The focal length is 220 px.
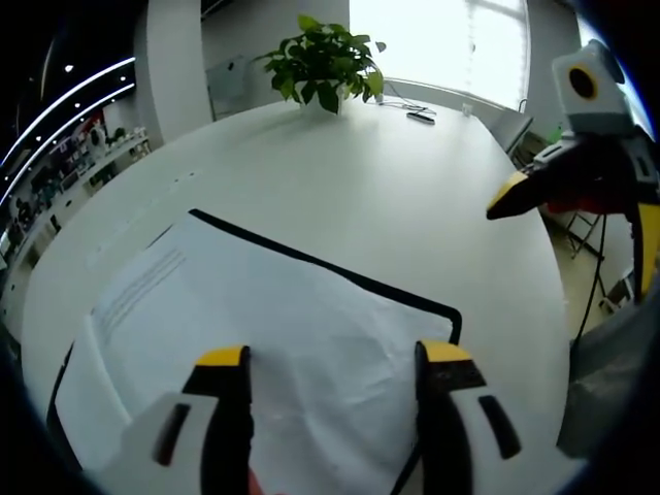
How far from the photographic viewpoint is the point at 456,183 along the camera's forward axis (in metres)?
0.284

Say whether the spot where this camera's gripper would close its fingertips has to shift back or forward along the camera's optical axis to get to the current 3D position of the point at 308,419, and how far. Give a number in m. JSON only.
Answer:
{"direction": "back", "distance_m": 0.028}

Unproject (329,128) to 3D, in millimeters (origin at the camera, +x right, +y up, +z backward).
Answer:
(-7, 297, -485)

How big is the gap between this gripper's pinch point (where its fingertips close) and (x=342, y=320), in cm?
1.9

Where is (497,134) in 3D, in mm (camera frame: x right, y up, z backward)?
(1551, 1060, -1389)

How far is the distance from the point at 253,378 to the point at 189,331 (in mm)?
61

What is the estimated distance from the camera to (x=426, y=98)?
1.543 metres

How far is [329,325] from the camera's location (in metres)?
0.127

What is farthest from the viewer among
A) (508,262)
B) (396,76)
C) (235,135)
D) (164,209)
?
(396,76)

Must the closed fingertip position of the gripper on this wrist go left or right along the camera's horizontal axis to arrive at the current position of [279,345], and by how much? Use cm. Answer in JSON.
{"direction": "left", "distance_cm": 3.5}

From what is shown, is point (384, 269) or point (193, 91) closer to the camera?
point (384, 269)

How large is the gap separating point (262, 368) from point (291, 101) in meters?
1.330

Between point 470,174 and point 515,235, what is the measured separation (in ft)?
0.525

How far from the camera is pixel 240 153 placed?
1.271 ft

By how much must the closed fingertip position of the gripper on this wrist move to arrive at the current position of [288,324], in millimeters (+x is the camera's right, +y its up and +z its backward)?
(-31, 10, -13)

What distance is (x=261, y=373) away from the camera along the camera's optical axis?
0.106 m

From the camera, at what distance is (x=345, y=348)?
0.116m

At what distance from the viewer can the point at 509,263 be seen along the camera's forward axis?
0.557 ft

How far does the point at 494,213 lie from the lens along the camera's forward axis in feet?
0.413

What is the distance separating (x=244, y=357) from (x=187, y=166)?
0.458 meters

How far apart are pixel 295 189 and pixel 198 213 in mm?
130

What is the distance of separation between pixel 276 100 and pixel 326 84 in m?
2.295

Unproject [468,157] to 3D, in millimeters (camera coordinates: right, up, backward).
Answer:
(300, 199, -380)

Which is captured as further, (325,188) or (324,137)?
(324,137)

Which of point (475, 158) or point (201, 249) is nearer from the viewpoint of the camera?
point (201, 249)

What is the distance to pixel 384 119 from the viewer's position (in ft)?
1.962

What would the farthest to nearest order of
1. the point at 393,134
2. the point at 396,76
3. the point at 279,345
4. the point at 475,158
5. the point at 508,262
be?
the point at 396,76 > the point at 393,134 > the point at 475,158 > the point at 508,262 > the point at 279,345
